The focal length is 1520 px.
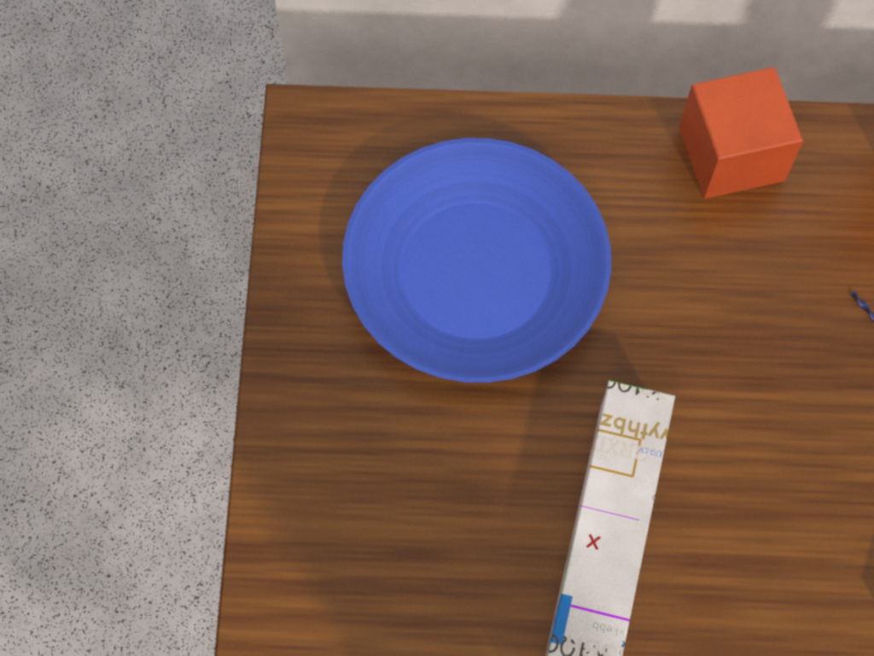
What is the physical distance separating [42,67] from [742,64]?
1.050m

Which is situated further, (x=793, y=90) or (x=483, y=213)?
(x=793, y=90)

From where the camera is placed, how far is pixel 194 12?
1.940 m

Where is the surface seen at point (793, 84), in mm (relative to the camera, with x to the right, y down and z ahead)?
(279, -190, 1189)

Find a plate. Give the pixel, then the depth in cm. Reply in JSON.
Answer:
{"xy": [476, 260], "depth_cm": 93.9}

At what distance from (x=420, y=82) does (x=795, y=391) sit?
1.439 ft

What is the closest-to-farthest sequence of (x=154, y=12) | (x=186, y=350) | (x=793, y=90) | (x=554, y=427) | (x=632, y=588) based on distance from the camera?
1. (x=632, y=588)
2. (x=554, y=427)
3. (x=793, y=90)
4. (x=186, y=350)
5. (x=154, y=12)

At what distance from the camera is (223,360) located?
5.775 ft

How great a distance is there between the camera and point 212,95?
1894mm

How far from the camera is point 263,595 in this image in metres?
0.864

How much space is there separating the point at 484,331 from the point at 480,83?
0.343 meters

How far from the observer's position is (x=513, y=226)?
94.8cm

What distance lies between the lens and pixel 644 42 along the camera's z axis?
1.141 m

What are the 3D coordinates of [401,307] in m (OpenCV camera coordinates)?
(-0.022, -0.012, 0.923)

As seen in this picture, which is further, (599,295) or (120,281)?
(120,281)

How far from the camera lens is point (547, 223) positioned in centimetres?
94.5

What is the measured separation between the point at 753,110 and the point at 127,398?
1.008m

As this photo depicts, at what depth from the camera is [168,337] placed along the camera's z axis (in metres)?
1.771
